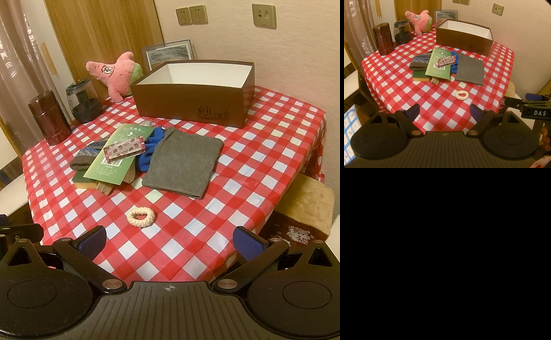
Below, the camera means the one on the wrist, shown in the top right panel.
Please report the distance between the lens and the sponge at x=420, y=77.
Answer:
Roughly 15.1 inches.
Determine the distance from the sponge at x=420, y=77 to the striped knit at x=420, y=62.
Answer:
Around 2.7 inches, point to point.
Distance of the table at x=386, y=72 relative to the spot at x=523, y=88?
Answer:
Roughly 45.1 inches.
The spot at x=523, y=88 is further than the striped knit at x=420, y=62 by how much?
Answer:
by 13.8 inches
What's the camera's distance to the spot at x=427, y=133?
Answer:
About 2.4 inches.
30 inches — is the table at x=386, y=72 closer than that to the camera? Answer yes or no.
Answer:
Yes
